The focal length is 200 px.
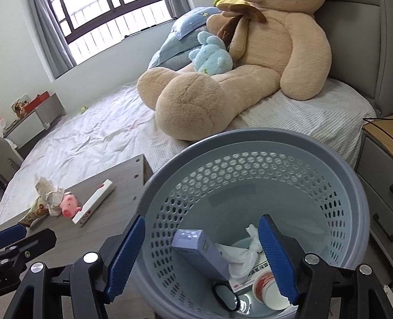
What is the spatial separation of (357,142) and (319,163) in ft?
1.37

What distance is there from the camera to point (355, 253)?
0.351 ft

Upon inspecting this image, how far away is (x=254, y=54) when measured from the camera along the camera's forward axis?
2.204ft

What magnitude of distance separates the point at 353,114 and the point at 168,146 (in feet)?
1.90

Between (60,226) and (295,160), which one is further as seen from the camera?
(60,226)

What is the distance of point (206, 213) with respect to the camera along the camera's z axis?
1.111 ft

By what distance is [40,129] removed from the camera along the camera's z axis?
1261 millimetres

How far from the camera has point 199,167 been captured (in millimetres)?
305

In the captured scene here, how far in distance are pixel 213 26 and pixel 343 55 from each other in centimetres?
60.0

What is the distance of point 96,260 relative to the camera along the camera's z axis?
65mm

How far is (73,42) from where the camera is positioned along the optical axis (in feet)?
5.94

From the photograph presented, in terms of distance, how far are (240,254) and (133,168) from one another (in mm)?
257

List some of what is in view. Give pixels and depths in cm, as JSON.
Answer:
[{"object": "blue box", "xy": [200, 254], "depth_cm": 25.4}, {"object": "cup", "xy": [268, 289], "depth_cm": 23.8}, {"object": "blue-grey perforated basket", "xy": [252, 152], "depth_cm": 29.6}]

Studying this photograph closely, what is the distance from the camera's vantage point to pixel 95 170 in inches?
23.67

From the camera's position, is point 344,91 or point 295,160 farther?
point 344,91

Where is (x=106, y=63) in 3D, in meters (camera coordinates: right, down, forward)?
(-0.808, -0.869, 1.507)

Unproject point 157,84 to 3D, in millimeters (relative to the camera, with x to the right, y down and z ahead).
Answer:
(-143, -272, 678)

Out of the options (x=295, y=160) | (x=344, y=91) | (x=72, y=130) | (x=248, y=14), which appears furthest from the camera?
(x=72, y=130)
